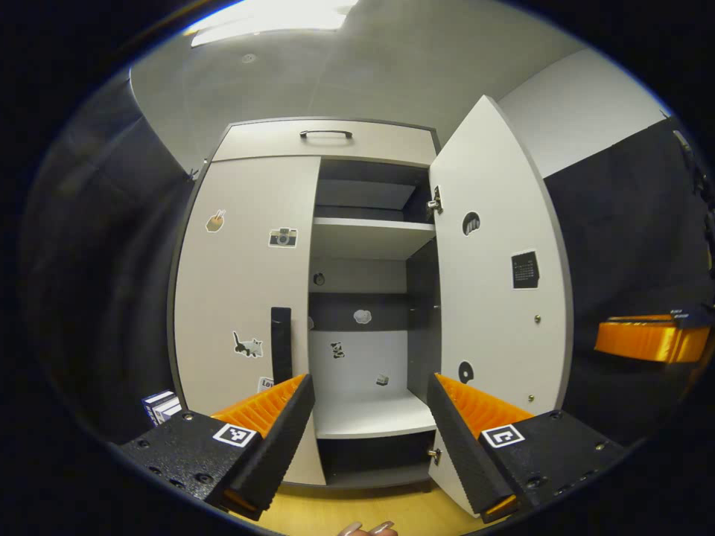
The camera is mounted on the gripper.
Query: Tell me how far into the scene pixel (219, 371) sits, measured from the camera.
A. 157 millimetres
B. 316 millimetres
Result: B
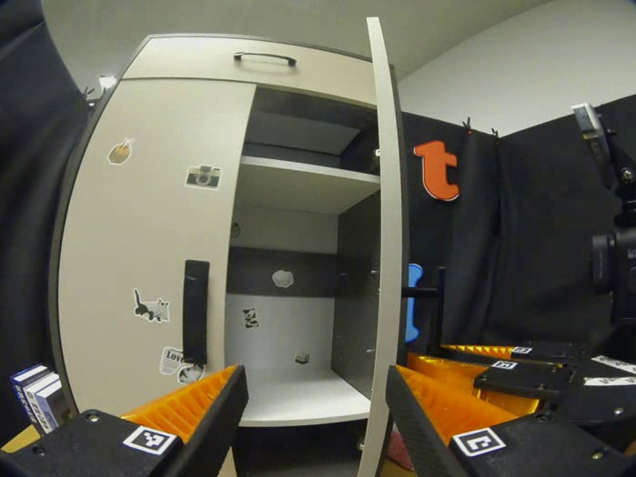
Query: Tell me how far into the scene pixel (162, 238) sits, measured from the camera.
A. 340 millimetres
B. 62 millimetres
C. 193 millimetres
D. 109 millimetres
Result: A
